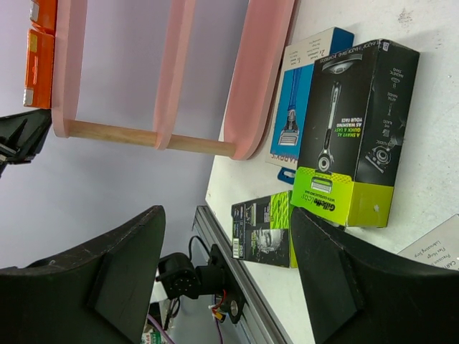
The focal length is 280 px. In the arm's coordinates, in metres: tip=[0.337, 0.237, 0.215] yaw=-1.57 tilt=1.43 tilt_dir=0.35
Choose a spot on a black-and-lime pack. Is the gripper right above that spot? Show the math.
Black-and-lime pack: at (359, 102)
Spot straight below the gripper: (438, 224)
Offset right in the image: about -0.034 m
Offset up in the image: about 0.123 m
Image right, in the arm's axes = (cos(yaw), sin(yaw)) = (cos(-1.57), sin(-1.57)) = (0.001, -1.000)
Image up, in the arm's axes = (-sin(yaw), cos(yaw)) = (1.000, 0.001)
Move = offset right * image right + offset up * image up = -0.034 * (0.001, -1.000) + 0.123 * (1.000, 0.001) = (0.123, 0.034) m
Goal = tip + move = (0.337, 0.237) + (0.123, 0.034) = (0.460, 0.271) m
Length of the move = sqrt(0.123^2 + 0.034^2) = 0.128 m
Lined up (within 0.02 m)? 0.128 >= 0.02, so no
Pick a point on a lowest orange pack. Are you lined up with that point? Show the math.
Lowest orange pack: at (40, 49)
Spot straight below the gripper: (438, 224)
Offset right in the image: about -0.236 m
Offset up in the image: about 0.239 m
Image right, in the arm's axes = (cos(yaw), sin(yaw)) = (cos(-1.57), sin(-1.57)) = (0.001, -1.000)
Image up, in the arm's axes = (-sin(yaw), cos(yaw)) = (1.000, 0.001)
Move = offset right * image right + offset up * image up = -0.236 * (0.001, -1.000) + 0.239 * (1.000, 0.001) = (0.239, 0.236) m
Goal = tip + move = (0.337, 0.237) + (0.239, 0.236) = (0.576, 0.473) m
Length of the move = sqrt(0.239^2 + 0.236^2) = 0.336 m
Lined up (within 0.02 m)? 0.336 >= 0.02, so no
